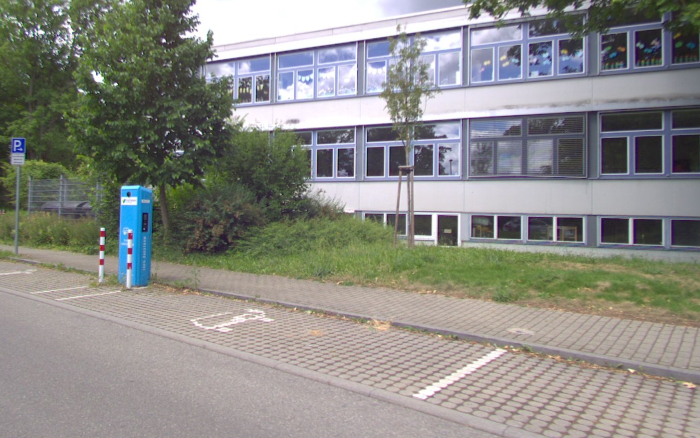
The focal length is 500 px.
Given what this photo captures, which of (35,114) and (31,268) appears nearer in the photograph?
(31,268)

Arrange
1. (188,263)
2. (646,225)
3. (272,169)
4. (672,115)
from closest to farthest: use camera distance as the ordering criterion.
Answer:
(188,263)
(272,169)
(672,115)
(646,225)

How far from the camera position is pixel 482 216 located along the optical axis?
841 inches

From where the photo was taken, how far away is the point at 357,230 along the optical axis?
14.1 metres

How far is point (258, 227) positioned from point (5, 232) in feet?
35.4

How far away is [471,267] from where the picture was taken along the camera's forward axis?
31.2 feet

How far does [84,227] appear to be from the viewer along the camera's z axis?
46.6 feet

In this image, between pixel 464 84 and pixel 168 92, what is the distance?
1325 cm

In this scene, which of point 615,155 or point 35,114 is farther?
point 35,114

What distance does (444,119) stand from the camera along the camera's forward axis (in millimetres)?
21658

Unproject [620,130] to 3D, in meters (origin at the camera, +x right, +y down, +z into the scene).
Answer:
(12.33, -4.00, 24.19)

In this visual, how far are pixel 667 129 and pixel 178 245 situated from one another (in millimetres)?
21913

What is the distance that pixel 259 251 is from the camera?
11.5 meters

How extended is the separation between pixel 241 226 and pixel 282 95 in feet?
46.5

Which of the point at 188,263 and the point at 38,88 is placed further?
the point at 38,88

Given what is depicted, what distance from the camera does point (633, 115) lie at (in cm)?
2066

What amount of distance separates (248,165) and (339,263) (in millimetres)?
5896

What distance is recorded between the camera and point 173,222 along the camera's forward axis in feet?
39.8

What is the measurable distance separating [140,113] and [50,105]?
23.1 m

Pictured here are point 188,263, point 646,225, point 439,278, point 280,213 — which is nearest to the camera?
point 439,278

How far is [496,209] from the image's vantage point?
21.1 metres

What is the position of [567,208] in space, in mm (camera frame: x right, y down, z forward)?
(8289, -420, 20275)

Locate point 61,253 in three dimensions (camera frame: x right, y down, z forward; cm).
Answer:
(-860, 102, 1408)
